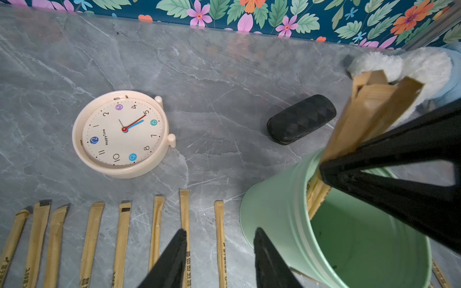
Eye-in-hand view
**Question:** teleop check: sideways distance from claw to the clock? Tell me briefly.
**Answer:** Estimate: 14.5cm to the left.

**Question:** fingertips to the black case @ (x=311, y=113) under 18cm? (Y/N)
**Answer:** N

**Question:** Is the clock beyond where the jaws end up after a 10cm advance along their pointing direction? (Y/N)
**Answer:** Y

